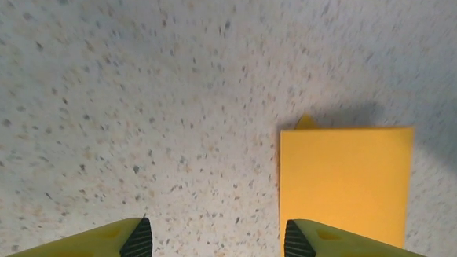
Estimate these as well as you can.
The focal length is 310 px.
Operator: Teleop check — nudging the hand 2 inches forward, would it still be short of the orange paper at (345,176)?
a: No
b: Yes
Robot: b
Operator: I'm aiming for the orange paper: left or right from here?
a: right
b: left
Robot: a
